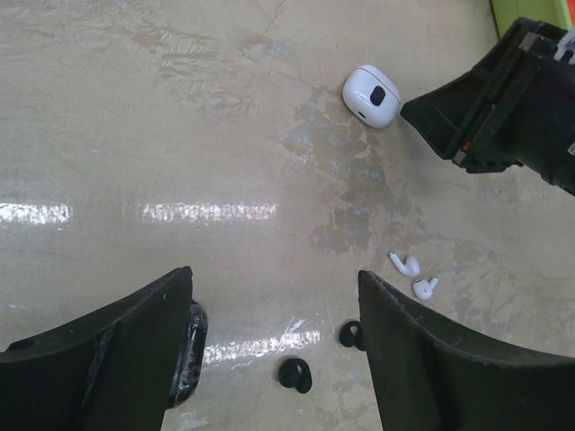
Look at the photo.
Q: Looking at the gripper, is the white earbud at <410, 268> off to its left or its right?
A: right
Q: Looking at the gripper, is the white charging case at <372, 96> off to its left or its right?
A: right
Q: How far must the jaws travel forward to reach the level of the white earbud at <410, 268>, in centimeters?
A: 9.4
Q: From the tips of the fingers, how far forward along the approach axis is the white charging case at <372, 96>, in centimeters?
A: 19.4
